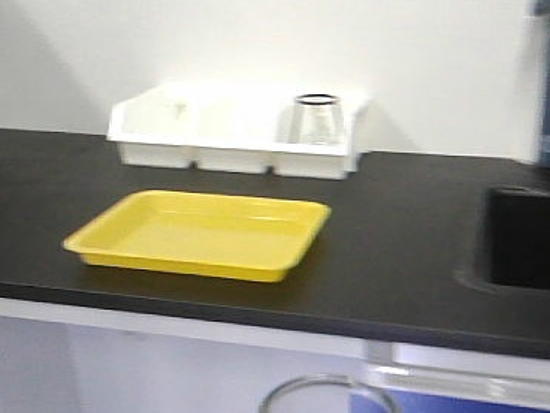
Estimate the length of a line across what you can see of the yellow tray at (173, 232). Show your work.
Real span ≈ 33.7 cm
Endpoints: (85, 226), (310, 243)
Span in the image = √((310 − 85)² + (243 − 226)²) = 226 px
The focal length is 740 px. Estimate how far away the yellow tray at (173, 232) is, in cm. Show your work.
Distance from the camera = focal length × real span ÷ span in the image = 740 × 33.7 ÷ 226 = 110.3 cm
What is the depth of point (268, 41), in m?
1.518
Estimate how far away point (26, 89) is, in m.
1.693
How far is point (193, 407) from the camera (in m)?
1.473
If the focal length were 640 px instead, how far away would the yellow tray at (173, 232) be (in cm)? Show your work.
Distance from the camera = focal length × real span ÷ span in the image = 640 × 33.7 ÷ 226 = 95.4 cm
